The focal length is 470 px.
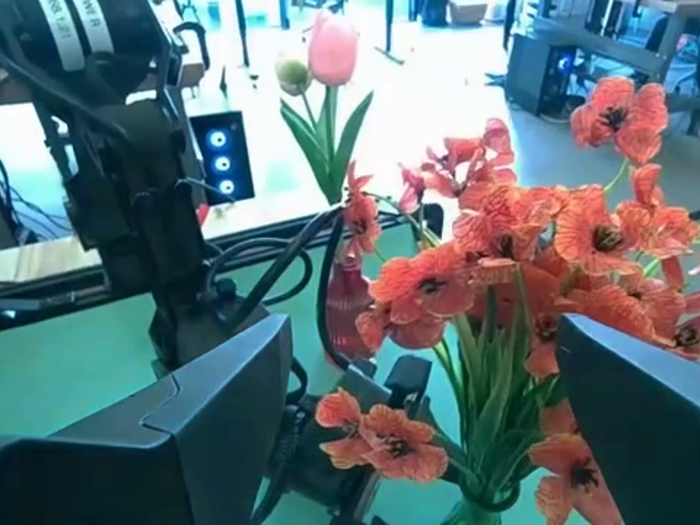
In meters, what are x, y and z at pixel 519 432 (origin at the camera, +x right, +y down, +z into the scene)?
(0.076, 0.076, 0.205)

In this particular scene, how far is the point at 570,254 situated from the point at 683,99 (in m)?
3.576

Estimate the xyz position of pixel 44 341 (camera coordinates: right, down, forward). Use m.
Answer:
(-0.332, 0.087, 0.546)

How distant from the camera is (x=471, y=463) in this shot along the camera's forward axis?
9.78 inches

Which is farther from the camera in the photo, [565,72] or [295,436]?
[565,72]

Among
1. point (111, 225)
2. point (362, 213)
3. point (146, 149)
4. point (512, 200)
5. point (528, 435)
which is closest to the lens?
point (512, 200)

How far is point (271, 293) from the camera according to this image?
59.7cm

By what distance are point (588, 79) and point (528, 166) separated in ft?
3.526

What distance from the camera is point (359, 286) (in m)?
0.452

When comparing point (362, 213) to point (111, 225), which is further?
point (111, 225)

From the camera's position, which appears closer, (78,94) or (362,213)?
(362,213)

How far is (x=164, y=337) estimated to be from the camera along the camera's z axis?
356 millimetres

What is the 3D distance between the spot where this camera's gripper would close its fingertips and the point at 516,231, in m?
0.054

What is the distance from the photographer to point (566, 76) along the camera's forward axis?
3.093 m

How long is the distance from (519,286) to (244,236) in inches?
22.50

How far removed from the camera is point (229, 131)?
6.970 ft

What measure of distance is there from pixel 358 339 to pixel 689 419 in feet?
1.348

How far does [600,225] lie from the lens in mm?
148

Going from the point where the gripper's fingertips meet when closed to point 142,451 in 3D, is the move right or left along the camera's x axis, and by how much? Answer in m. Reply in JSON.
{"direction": "left", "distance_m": 0.044}

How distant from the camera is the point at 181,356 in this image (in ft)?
1.076

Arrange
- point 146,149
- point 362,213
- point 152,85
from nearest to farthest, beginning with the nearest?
1. point 362,213
2. point 146,149
3. point 152,85

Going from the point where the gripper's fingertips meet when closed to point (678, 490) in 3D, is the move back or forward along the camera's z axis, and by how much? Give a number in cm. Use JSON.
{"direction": "back", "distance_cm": 4.3}

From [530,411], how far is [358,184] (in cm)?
13.1

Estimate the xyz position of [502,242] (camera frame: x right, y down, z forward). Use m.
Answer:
(0.048, -0.006, 0.145)

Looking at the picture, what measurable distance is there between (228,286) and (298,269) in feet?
0.926

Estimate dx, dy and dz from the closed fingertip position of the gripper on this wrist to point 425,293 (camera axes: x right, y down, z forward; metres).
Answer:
(0.005, -0.007, 0.051)

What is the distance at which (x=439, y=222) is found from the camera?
697 millimetres
